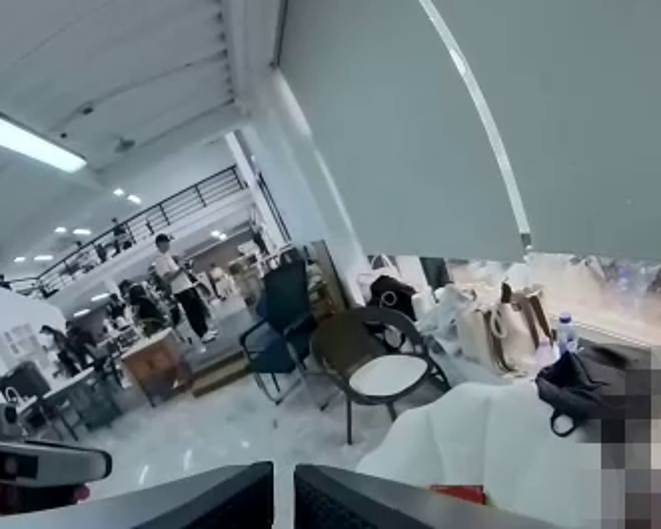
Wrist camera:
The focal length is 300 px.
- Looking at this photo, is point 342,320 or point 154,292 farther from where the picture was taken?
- point 154,292
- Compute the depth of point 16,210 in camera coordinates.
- 2.38 m
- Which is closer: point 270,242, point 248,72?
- point 248,72
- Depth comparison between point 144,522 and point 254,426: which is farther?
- point 254,426
